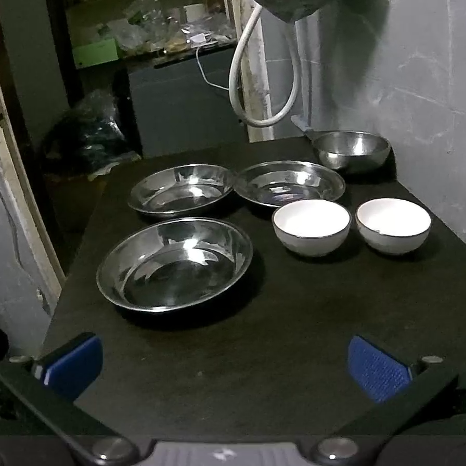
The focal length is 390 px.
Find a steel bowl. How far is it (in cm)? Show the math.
Location: (181, 263)
Edge pixels: (98, 286), (251, 242)
Apparent size = √((251 − 98)² + (286 − 242)²) = 159 px
Physical size ≈ 17.1 cm
Distance from the camera = focal length × physical size / apparent size = 390 × 17.1 / 159 = 41.9 cm
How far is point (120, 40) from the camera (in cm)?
188.7
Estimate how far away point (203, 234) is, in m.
0.466
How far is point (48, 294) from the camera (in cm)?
123.9
